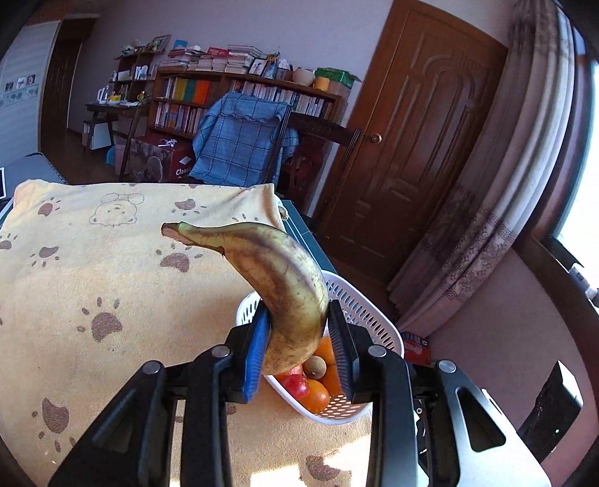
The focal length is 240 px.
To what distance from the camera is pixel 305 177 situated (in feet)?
4.143

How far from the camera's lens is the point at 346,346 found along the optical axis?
83 mm

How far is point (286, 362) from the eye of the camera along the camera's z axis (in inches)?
4.51

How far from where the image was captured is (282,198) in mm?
1331

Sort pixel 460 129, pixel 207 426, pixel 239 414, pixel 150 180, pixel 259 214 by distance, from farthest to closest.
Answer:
pixel 150 180 → pixel 460 129 → pixel 259 214 → pixel 239 414 → pixel 207 426

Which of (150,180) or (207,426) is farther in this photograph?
(150,180)

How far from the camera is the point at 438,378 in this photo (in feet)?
0.198

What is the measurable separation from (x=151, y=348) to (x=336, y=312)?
0.225 meters

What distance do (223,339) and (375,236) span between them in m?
1.516

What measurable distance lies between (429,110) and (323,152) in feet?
2.556

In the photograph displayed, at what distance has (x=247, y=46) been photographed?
110.4 centimetres

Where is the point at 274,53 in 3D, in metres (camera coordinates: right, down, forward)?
(-0.166, -1.263, 1.181)

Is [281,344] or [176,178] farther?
[176,178]

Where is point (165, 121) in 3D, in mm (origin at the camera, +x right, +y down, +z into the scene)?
(-1158, -1058, 1591)

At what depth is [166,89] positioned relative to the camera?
1481 millimetres

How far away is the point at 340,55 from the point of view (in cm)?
116.0

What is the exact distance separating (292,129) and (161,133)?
1.283 metres
